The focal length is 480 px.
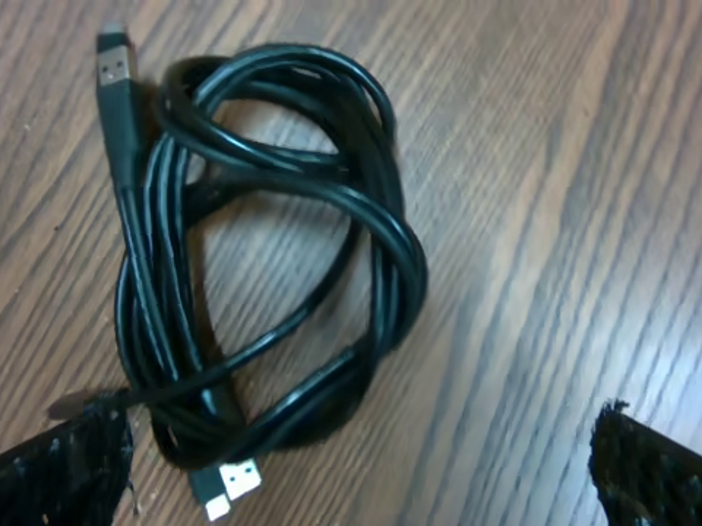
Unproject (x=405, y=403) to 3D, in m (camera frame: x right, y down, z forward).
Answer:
(0.020, 0.052, 0.173)

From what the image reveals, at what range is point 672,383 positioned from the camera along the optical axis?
169mm

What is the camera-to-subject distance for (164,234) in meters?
0.157

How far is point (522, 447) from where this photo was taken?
0.171 m

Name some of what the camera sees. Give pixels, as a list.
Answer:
- cables [265, 250]

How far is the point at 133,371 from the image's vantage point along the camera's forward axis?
161mm

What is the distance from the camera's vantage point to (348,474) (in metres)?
0.173

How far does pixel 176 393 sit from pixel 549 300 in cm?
13.2

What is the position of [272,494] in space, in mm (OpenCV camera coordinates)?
(-28, 85, 174)

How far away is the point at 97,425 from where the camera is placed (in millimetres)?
85

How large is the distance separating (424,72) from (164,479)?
18.0cm

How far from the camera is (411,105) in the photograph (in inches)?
7.00

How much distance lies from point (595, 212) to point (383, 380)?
0.100 metres

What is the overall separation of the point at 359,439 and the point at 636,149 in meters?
0.149

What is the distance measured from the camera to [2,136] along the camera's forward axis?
18.5 cm
